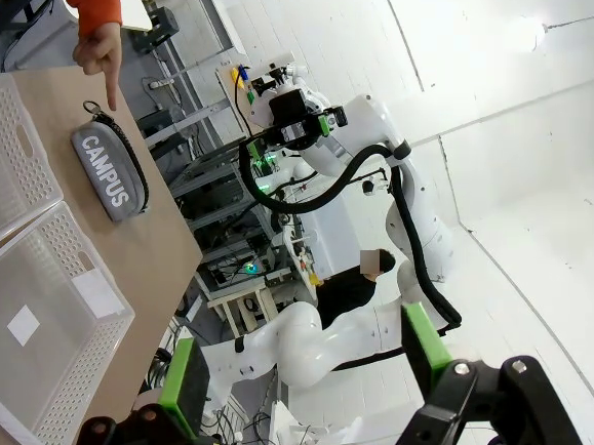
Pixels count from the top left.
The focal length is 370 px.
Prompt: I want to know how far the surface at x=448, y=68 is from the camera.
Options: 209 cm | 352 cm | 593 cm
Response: 352 cm

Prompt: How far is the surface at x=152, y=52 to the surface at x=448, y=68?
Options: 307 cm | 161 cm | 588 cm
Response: 307 cm

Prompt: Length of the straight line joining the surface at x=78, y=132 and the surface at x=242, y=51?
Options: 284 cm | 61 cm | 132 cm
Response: 284 cm

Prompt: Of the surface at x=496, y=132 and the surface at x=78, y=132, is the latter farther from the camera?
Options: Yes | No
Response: No

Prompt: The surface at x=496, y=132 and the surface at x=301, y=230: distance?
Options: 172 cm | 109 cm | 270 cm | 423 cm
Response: 270 cm

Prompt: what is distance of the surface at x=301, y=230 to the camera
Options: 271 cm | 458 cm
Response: 271 cm

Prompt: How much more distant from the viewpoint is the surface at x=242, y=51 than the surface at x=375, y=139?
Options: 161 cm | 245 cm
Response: 245 cm

